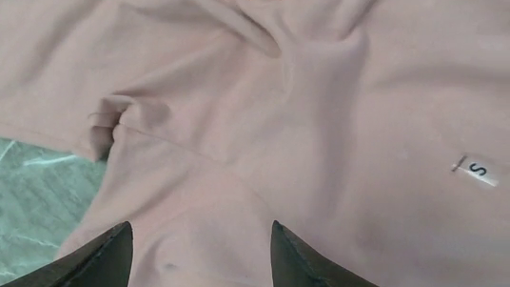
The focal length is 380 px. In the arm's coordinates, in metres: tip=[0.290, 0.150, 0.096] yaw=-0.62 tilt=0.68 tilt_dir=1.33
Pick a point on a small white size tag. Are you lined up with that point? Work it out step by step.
Small white size tag: pixel (478, 170)
Where the gripper would land if lowered straight down: (246, 182)
Error right in the picture: about 0.121 m
Error up in the picture: about 0.015 m
Picture right, in the arm's axes = (cos(yaw), sin(yaw)) = (cos(-0.62), sin(-0.62)) = (0.814, -0.581)
Picture up, in the arm's axes = (-sin(yaw), cos(yaw)) = (0.581, 0.814)
Move = error right * picture right + error up * picture up = 0.121 * (0.814, -0.581) + 0.015 * (0.581, 0.814) = (0.107, -0.058) m
Goal = tip + move = (0.290, 0.150) + (0.107, -0.058) = (0.397, 0.092) m
Distance to move = sqrt(0.107^2 + (-0.058)^2) = 0.122 m
Lined up (within 0.02 m)? 0.122 >= 0.02, so no
